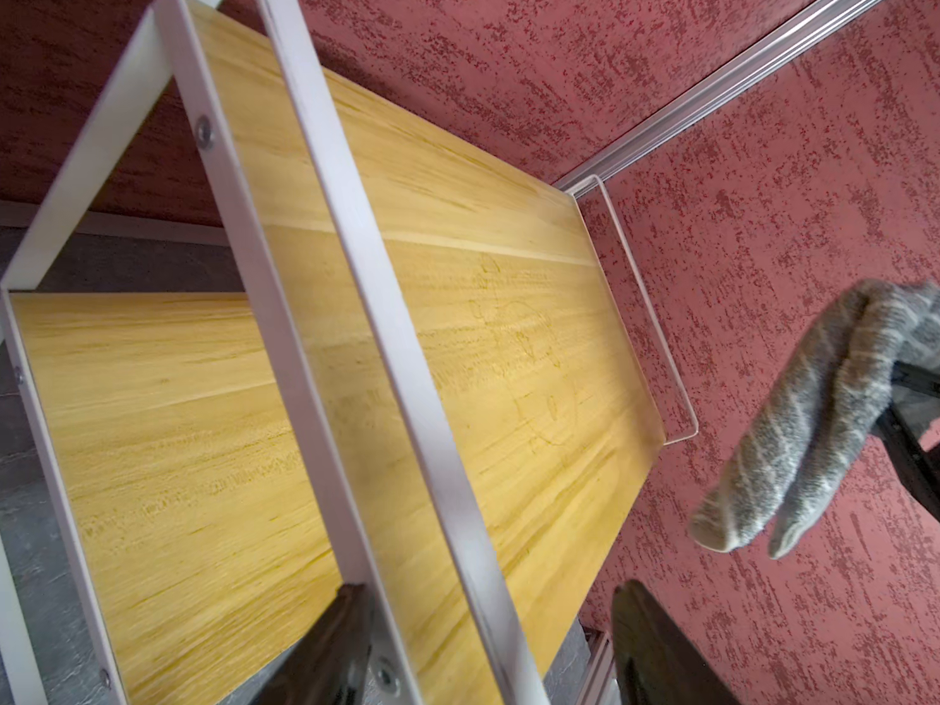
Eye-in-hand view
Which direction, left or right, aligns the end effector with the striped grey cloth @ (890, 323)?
right
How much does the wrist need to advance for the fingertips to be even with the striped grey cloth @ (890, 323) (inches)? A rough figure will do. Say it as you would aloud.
five inches
